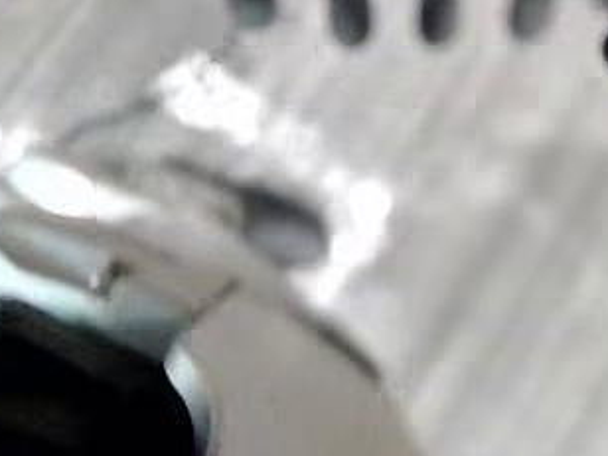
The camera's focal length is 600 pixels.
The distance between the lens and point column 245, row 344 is 210 mm.
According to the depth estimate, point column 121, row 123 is 578 mm from the camera.
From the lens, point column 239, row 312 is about 232 mm away.
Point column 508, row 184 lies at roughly 588 mm from the camera.
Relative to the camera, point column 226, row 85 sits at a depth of 574 mm.
